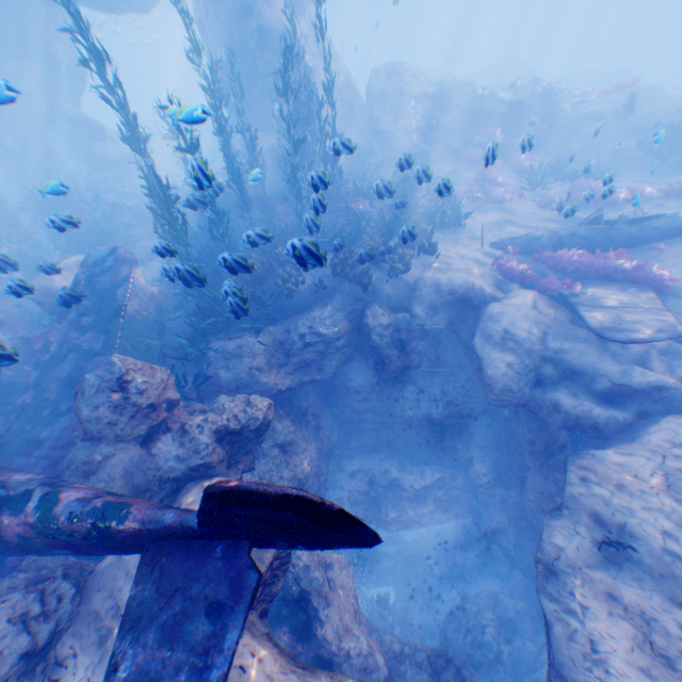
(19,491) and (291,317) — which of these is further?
(291,317)

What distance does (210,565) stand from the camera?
3727 millimetres

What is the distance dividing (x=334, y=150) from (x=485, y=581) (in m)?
18.2

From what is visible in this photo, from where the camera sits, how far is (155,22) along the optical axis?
172ft

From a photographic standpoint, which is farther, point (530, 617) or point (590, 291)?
point (530, 617)

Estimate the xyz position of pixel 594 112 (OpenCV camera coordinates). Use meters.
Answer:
(14.94, -13.49, 20.12)

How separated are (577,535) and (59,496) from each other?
8377 millimetres

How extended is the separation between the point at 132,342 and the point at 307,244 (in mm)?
6409

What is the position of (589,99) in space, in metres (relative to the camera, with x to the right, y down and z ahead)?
(15.85, -15.37, 21.72)

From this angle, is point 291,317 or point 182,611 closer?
point 182,611

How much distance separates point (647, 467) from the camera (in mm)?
6875

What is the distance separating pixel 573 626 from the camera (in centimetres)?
552

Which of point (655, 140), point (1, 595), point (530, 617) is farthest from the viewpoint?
point (530, 617)

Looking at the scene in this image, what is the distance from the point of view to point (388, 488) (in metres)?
12.5

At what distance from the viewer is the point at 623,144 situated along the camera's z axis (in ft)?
62.0

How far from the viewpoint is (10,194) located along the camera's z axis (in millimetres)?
16891

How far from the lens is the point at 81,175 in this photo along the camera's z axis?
23.2 meters

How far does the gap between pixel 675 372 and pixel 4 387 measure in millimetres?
17731

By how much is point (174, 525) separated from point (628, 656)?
6717 millimetres

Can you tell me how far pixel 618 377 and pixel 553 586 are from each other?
5.17m

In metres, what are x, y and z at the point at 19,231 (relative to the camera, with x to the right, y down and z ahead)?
(-15.41, -5.24, 16.36)

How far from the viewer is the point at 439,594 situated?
50.3ft

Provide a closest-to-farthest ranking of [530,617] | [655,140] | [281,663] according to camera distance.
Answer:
[281,663]
[655,140]
[530,617]
